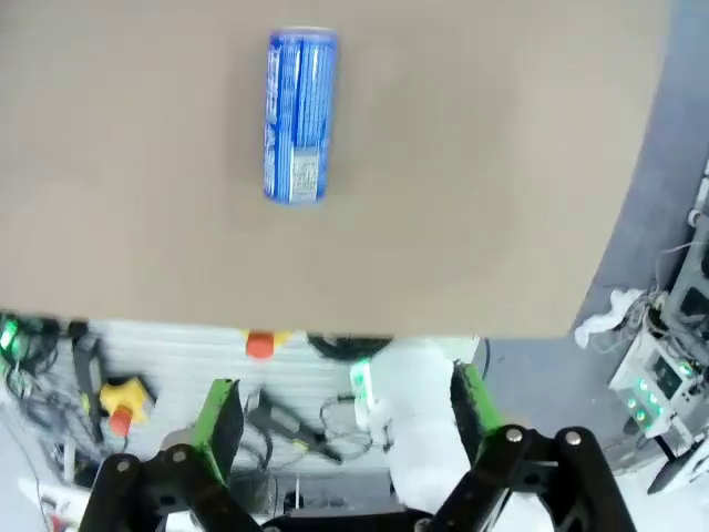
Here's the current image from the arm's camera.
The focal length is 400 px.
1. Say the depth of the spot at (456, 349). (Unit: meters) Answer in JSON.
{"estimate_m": 0.643}
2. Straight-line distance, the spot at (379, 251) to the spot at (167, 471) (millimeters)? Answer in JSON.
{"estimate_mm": 329}
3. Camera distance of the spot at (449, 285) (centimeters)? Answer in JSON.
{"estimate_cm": 43.2}
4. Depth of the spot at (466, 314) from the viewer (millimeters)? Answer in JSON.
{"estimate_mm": 457}
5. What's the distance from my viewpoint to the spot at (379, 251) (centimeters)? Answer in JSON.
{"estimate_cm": 40.2}
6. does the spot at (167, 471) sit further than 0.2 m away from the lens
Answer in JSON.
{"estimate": false}
